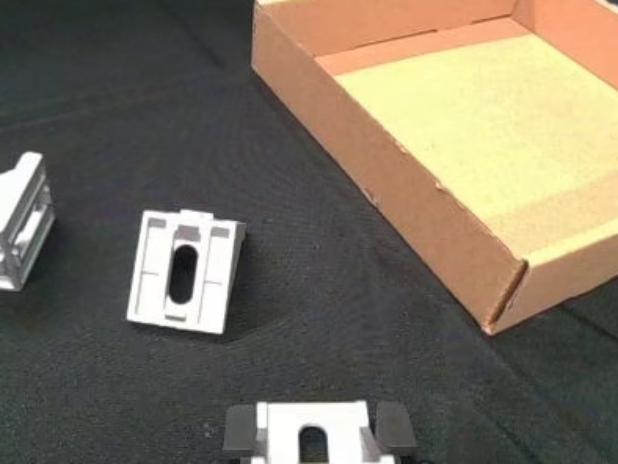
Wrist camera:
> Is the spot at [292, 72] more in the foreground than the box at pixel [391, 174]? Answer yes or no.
no
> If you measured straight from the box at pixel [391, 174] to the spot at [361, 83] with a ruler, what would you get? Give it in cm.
around 10.3 cm
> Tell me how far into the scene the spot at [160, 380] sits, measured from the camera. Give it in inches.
around 8.1 in
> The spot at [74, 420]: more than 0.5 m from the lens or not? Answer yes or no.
no
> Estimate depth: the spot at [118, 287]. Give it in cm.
around 22.9 cm
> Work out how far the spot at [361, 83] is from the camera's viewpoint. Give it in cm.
around 34.3 cm
